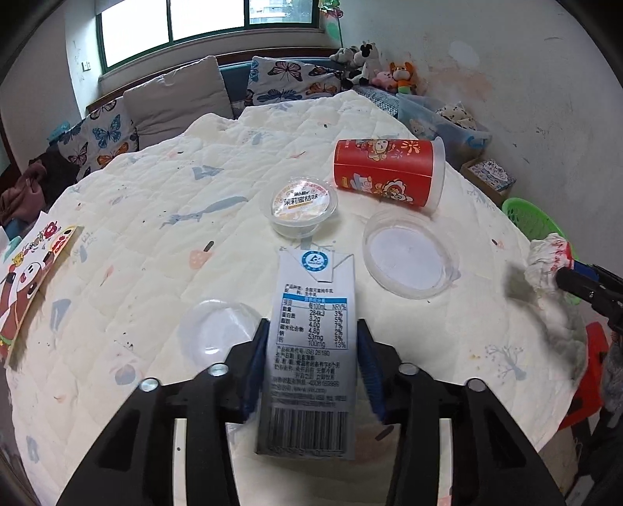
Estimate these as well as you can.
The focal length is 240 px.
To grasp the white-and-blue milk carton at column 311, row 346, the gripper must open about 40 millimetres.
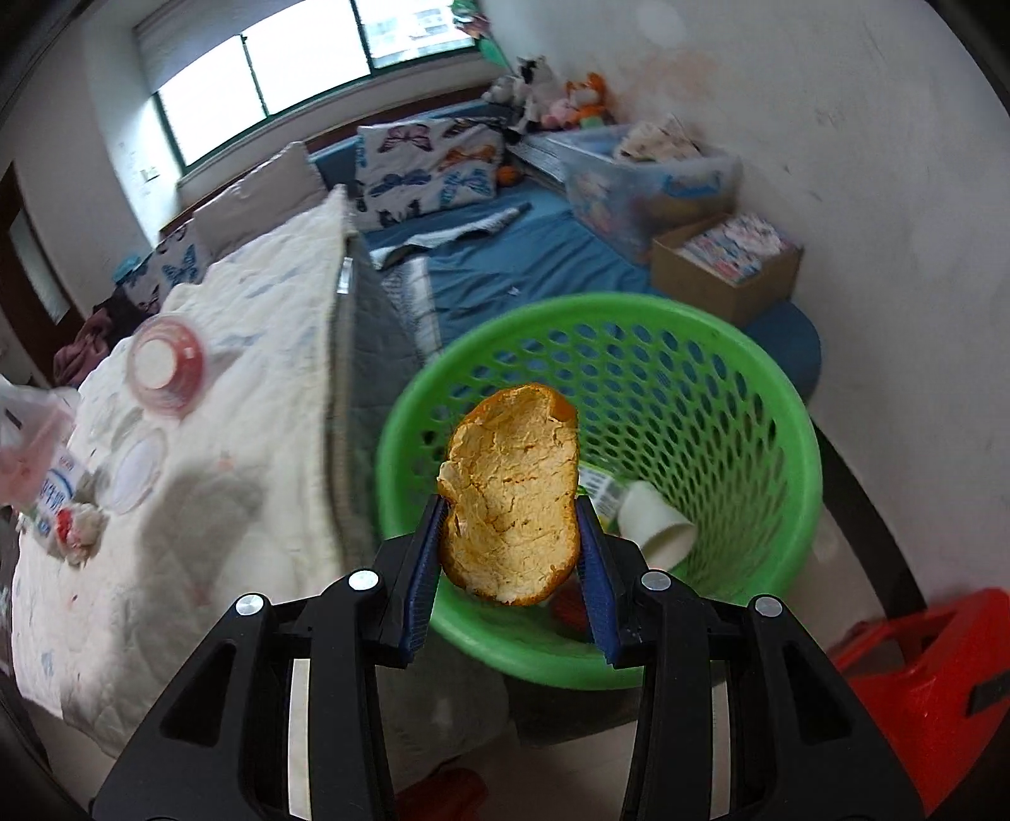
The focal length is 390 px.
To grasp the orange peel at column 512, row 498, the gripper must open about 41 millimetres.
